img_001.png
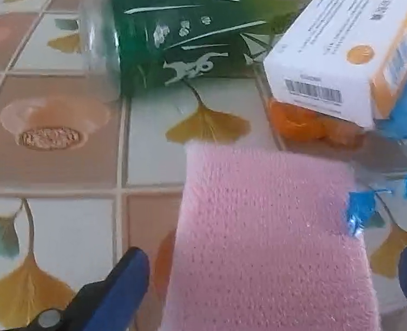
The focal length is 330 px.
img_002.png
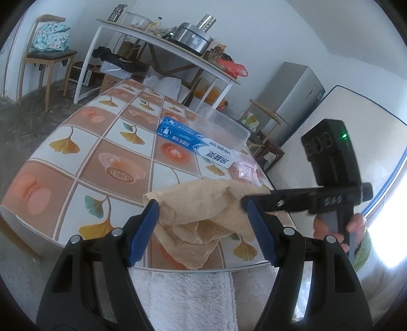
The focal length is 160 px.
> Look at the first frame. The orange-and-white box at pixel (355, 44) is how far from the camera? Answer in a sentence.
The camera is separated from the orange-and-white box at pixel (355, 44) by 15.6 cm.
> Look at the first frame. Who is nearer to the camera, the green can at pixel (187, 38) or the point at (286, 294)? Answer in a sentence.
Of the green can at pixel (187, 38) and the point at (286, 294), the lower depth value goes to the point at (286, 294).
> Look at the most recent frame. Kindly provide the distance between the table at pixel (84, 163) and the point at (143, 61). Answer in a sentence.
The vector from the table at pixel (84, 163) to the point at (143, 61) has a length of 223.2 cm.
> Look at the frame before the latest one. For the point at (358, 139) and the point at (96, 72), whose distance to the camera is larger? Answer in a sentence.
Ranking the point at (358, 139) and the point at (96, 72) by depth, the farther comes out as the point at (358, 139).
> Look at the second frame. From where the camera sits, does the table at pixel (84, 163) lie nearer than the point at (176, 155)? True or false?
True
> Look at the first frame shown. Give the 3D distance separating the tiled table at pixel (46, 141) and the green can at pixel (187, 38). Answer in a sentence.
Going straight from the tiled table at pixel (46, 141) to the green can at pixel (187, 38) covers 10.3 cm.
